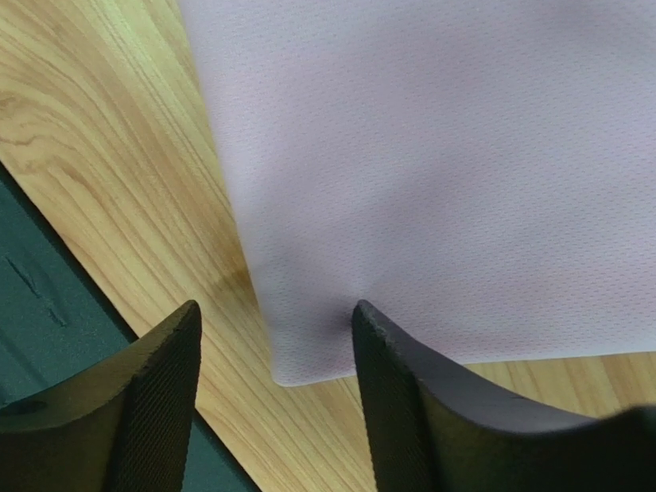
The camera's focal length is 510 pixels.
Prompt: Which has more distance from the camera: the spot at pixel (252,131) or the spot at pixel (211,398)?
Response: The spot at pixel (211,398).

Prompt: Give me the depth of the spot at pixel (319,26).
Response: 12.2 cm.

Prompt: Report the depth value at the spot at pixel (425,91).
Response: 12.7 cm.

Prompt: Camera distance of the spot at pixel (325,114)?
Response: 13.0 cm.

Prompt: How far from the camera would you say the spot at pixel (445,255) is?
Response: 14.3 cm.

Prompt: i need the depth for the spot at pixel (590,145)
Response: 12.9 cm.

Prompt: If you measured straight from the spot at pixel (252,131) to the spot at pixel (445,255) with a ruler, what would you get?
Response: 6.2 cm.

